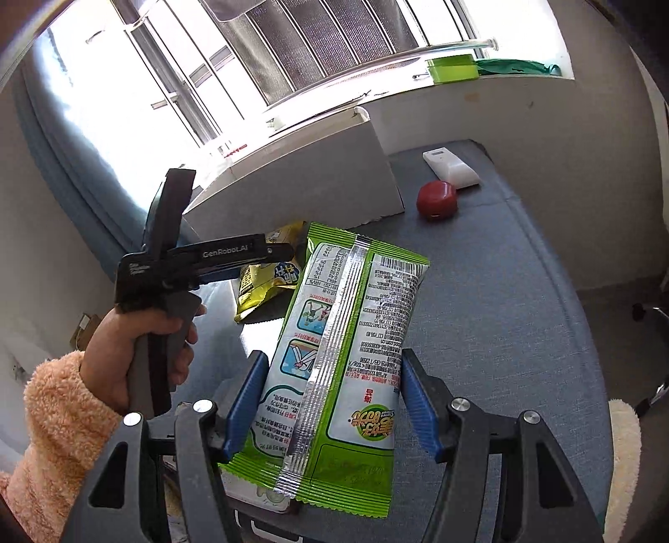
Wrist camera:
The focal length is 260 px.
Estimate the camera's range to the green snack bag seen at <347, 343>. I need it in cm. 11.1cm
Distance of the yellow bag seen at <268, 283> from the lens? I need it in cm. 26.5cm
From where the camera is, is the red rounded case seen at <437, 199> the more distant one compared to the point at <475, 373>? Yes
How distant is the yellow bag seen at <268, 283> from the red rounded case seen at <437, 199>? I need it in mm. 199mm
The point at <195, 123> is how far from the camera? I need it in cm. 88.8cm
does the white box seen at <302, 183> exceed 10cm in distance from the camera Yes
